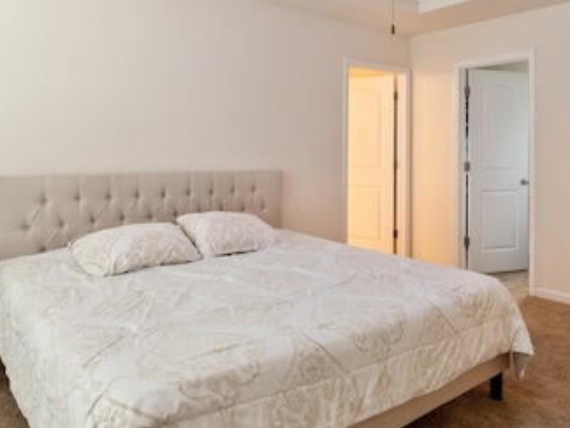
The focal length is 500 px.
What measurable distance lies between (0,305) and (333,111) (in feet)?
9.69

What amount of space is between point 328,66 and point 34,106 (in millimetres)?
2375

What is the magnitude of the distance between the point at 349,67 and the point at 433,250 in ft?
6.64

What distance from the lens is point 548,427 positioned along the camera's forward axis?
7.42 feet

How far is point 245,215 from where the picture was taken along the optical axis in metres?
3.46

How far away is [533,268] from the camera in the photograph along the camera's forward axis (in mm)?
4250

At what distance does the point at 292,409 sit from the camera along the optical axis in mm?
1630

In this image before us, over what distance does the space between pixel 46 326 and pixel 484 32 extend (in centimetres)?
421

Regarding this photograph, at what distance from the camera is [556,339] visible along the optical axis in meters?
3.29

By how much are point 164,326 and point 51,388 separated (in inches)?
14.6

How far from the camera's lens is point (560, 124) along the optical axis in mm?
3943

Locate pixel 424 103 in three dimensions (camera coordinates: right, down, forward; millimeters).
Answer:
(1449, -1145, 4987)

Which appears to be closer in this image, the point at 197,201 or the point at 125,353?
the point at 125,353

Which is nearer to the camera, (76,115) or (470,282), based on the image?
(470,282)

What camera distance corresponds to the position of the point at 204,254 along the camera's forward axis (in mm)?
3121

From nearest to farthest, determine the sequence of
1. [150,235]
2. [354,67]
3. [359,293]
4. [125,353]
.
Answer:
[125,353] → [359,293] → [150,235] → [354,67]

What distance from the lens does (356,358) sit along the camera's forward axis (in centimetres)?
179

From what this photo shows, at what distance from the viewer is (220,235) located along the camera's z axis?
318 cm

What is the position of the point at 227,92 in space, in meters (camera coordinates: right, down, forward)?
(-0.43, -0.95, 3.87)

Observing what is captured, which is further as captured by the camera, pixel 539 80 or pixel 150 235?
pixel 539 80

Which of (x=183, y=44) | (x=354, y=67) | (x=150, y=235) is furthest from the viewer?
(x=354, y=67)

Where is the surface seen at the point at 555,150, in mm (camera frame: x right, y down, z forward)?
(2275, -534, 4008)

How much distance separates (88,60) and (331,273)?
211cm
